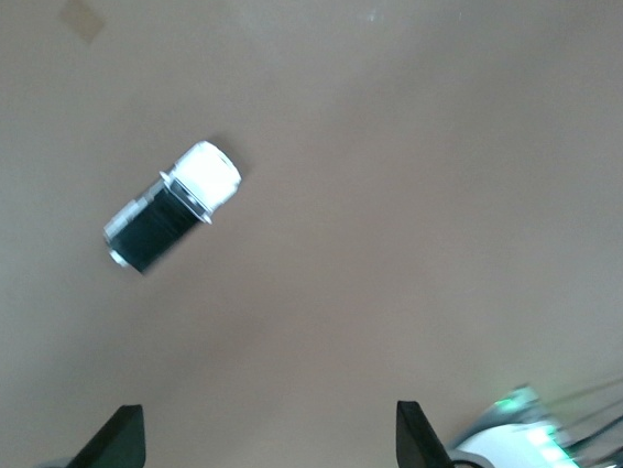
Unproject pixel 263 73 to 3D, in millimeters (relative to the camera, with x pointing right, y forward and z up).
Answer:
(-43, 384, 143)

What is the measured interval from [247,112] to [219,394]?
0.302 m

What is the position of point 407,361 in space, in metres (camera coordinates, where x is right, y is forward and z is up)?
(0.116, 0.513, -0.155)

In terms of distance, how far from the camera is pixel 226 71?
14.81 inches

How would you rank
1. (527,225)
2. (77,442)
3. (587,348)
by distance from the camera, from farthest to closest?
(587,348) > (527,225) > (77,442)

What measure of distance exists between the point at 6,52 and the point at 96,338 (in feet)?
0.860

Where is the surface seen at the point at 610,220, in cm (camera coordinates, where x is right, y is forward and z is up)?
(36.2, 52.4, 1.6)

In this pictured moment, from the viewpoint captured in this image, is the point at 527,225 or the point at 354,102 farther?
the point at 527,225

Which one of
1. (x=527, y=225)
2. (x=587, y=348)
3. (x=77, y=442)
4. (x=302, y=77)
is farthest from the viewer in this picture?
(x=587, y=348)

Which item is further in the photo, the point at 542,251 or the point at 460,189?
the point at 542,251

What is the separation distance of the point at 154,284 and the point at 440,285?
313 mm

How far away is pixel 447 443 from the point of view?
56.7 centimetres

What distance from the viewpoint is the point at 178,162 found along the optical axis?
1.268 feet

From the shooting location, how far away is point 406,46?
40.7 cm

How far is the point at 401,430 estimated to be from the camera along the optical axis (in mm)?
141

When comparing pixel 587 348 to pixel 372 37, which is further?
pixel 587 348

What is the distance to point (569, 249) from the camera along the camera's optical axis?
1.713 feet

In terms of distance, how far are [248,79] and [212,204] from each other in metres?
0.115

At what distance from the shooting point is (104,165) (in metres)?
0.373

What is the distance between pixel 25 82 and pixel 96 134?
64 mm

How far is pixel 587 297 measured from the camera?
55.1cm

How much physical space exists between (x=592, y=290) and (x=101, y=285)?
58.1 centimetres

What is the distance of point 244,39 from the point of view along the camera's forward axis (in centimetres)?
37.3
